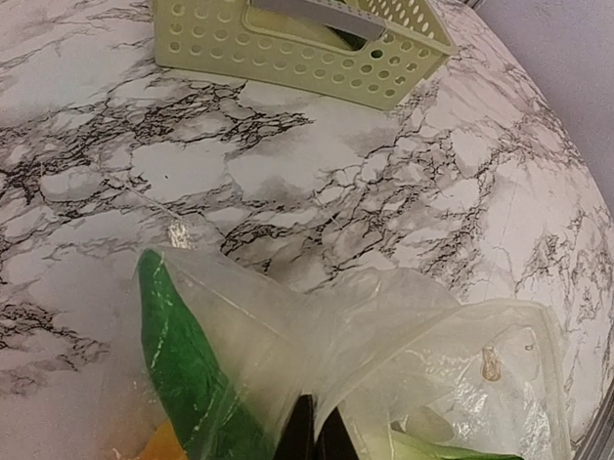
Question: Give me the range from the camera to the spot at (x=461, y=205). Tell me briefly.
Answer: In this image, the depth of the spot at (x=461, y=205) is roughly 25.3 cm.

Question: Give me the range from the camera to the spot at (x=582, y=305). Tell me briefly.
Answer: In this image, the depth of the spot at (x=582, y=305) is roughly 27.8 cm.

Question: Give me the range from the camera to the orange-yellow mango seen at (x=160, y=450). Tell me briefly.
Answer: In this image, the depth of the orange-yellow mango seen at (x=160, y=450) is roughly 11.8 cm.

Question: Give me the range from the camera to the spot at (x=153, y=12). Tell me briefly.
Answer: In this image, the depth of the spot at (x=153, y=12) is roughly 15.5 cm.

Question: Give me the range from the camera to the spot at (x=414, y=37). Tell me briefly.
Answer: In this image, the depth of the spot at (x=414, y=37) is roughly 17.5 cm.

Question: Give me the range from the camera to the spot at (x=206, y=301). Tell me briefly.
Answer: In this image, the depth of the spot at (x=206, y=301) is roughly 15.5 cm.

